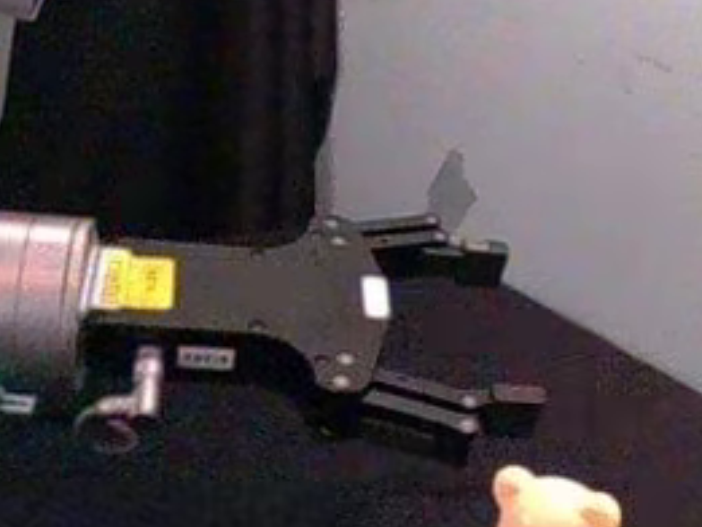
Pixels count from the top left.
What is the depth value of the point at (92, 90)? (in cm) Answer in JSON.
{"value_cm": 96.4}
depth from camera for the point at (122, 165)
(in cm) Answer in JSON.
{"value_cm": 99.0}
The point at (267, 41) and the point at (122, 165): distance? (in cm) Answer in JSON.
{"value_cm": 17.2}
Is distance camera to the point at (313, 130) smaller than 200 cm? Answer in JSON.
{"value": true}
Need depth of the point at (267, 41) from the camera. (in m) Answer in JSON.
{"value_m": 0.961}
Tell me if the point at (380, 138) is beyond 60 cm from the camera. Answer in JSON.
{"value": true}
